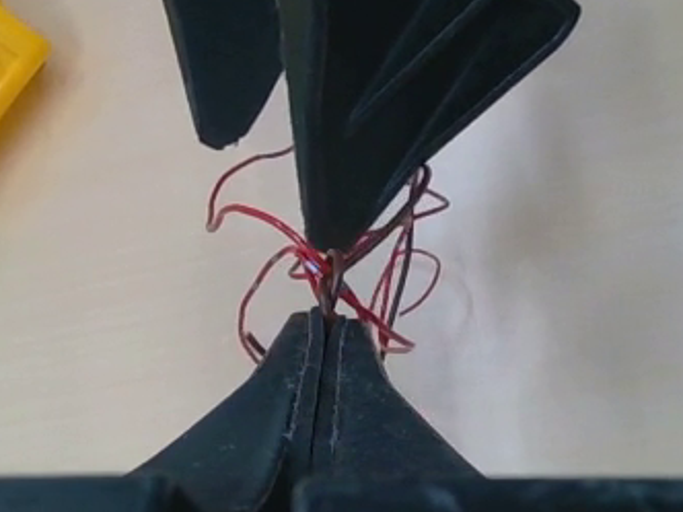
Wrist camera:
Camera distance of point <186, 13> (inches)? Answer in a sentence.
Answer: From where the picture was taken, point <186, 13> is about 8.2 inches away.
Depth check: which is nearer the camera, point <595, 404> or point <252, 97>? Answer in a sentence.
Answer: Between point <252, 97> and point <595, 404>, the nearer to the camera turns out to be point <252, 97>.
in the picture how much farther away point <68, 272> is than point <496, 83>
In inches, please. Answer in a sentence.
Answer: The difference in camera distance, point <68, 272> minus point <496, 83>, is 9.1 inches.
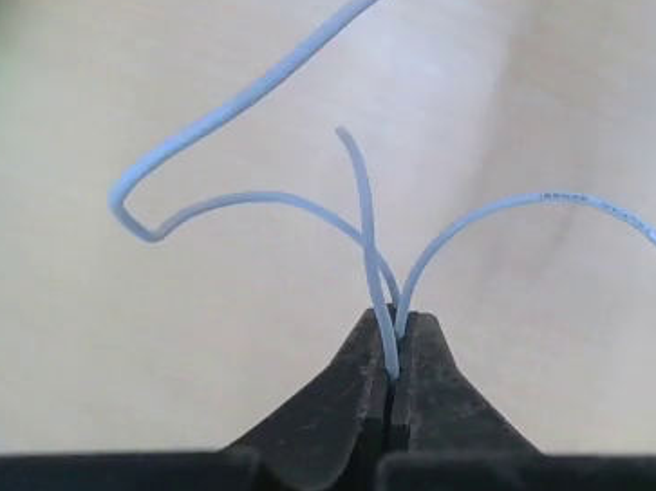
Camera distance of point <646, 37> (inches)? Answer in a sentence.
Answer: From where the picture was taken, point <646, 37> is about 7.3 inches away.
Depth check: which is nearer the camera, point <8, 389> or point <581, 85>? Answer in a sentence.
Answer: Between point <581, 85> and point <8, 389>, the nearer to the camera turns out to be point <581, 85>.
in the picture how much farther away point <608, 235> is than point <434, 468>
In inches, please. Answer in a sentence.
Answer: The difference in camera distance, point <608, 235> minus point <434, 468>, is 7.2 inches.
